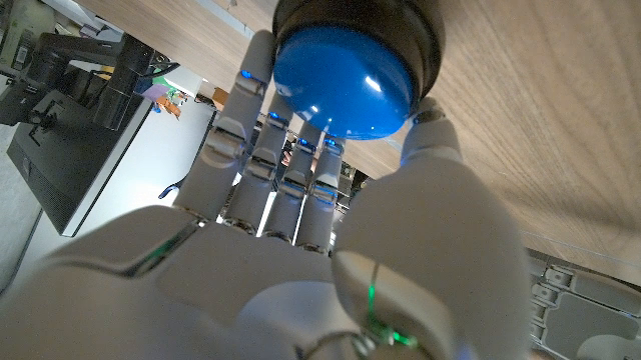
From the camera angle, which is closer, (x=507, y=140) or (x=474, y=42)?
(x=474, y=42)

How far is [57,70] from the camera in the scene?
47.7 cm

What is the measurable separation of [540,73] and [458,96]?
1.79 inches

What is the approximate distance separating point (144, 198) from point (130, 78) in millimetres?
1849

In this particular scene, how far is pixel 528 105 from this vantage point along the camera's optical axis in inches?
5.33

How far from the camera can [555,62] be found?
0.104m

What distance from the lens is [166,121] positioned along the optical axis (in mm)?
1834

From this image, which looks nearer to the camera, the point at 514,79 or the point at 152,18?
the point at 514,79

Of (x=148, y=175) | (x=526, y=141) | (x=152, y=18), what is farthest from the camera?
(x=148, y=175)

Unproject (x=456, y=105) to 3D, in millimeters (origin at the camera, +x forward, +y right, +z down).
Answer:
(165, 104, -55)

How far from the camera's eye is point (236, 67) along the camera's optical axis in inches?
11.11

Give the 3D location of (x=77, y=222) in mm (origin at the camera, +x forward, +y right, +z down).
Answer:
(552, -593, 86)

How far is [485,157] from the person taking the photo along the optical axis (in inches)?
8.75

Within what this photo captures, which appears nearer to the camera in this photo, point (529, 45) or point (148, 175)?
point (529, 45)

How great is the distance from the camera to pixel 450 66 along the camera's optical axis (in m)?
0.133

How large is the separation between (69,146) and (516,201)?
39.24 inches

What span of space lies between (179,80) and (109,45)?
0.419 ft

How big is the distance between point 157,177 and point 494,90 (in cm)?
226.6

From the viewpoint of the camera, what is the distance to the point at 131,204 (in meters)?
1.831

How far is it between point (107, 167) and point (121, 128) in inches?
3.88

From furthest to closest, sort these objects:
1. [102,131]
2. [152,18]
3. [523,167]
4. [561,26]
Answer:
1. [102,131]
2. [152,18]
3. [523,167]
4. [561,26]

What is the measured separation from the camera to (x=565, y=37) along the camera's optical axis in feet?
0.305

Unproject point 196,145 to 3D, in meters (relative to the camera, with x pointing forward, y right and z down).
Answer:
(1.953, -1.050, -0.324)
